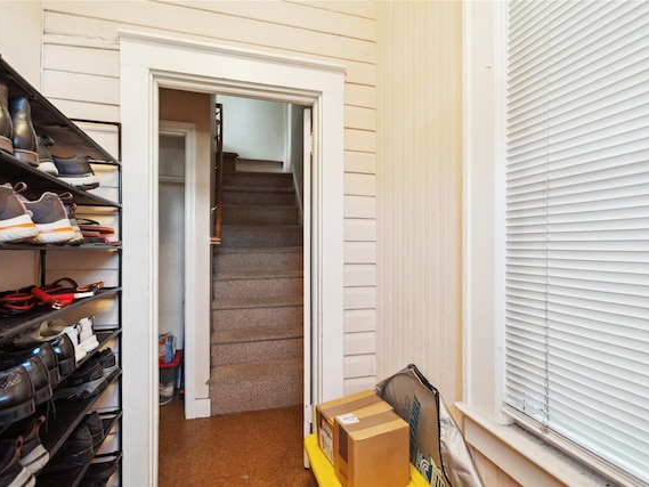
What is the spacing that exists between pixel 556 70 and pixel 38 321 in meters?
1.47

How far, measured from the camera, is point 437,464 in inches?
41.2

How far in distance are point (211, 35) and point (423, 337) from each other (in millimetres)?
1720

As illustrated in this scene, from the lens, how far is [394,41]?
162 centimetres

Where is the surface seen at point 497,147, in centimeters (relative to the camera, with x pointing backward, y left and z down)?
(-99, -53, -29)

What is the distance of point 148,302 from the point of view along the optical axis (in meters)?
1.47

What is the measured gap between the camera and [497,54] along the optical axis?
100 cm

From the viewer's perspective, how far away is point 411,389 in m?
1.23

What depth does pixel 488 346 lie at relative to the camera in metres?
1.02

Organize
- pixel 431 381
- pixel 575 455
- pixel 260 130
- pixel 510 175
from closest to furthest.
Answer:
pixel 575 455
pixel 510 175
pixel 431 381
pixel 260 130

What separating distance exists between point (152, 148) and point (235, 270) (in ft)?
5.97

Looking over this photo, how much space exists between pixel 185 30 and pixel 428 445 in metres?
2.04

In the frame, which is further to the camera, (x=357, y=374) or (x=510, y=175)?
(x=357, y=374)

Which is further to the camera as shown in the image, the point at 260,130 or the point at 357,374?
the point at 260,130

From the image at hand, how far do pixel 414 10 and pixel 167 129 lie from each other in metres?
1.86

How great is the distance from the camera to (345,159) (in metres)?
1.77

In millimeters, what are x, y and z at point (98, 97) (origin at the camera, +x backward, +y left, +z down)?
(-1437, 1007, -651)

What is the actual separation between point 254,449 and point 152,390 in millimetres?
914

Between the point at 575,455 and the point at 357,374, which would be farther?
the point at 357,374

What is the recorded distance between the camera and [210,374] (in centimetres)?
250

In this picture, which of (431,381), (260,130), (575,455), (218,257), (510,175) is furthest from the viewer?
(260,130)

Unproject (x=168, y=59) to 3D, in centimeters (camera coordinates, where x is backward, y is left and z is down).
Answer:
(-150, 73, -85)

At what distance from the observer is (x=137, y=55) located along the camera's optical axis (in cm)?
146
